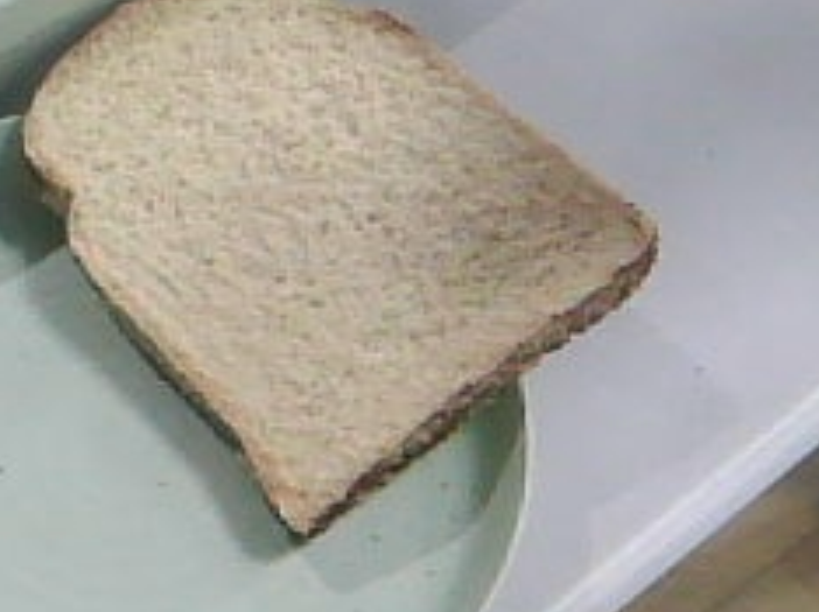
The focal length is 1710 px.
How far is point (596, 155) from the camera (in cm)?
46.0
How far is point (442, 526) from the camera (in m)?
0.400
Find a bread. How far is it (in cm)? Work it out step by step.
Position in the image: (341, 243)
Edge pixels: (141, 340), (467, 76)
Apparent size = √((467 - 141)² + (340 - 76)²) = 419 px
Actual size ≈ 10.6 cm
Depth = focal length · actual size / apparent size = 1710 · 10.6 / 419 = 43.3 cm
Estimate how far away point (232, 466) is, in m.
0.409
